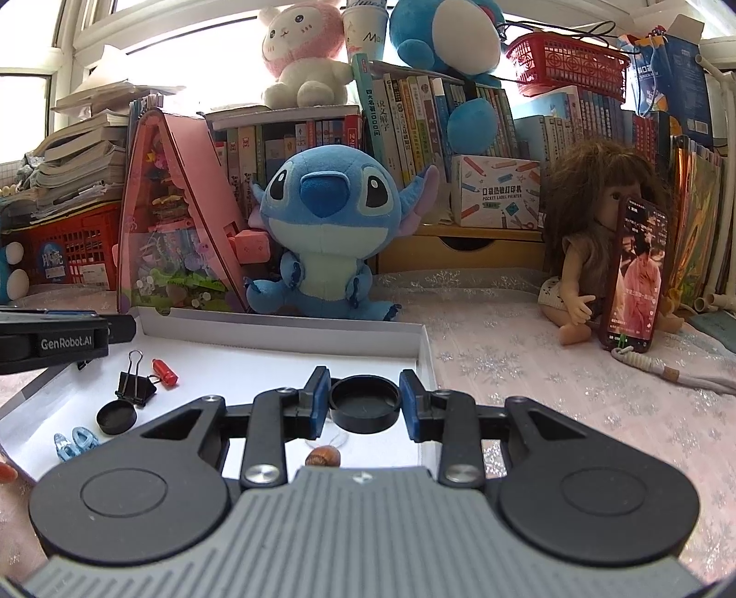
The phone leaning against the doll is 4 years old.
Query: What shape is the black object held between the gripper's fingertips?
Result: It is round and flat, like a disc.
Query: what depth is the phone located at (x=635, y=272) at
Result: ~287 millimetres
Query: Please compute the straight-line distance between the point at (x=508, y=325) and the small black cap located at (x=116, y=416).
Result: ~380 millimetres
Query: Find the depth of the binder clip located at (x=135, y=384).
Result: ~221 millimetres
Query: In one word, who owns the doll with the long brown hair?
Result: Unknown
Query: What is the depth value of the thicker black round cap located at (x=365, y=404)?
Result: ~136 millimetres
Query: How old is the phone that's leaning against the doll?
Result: The phone is 4 years old.
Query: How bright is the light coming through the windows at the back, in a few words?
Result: Very bright, nearly white
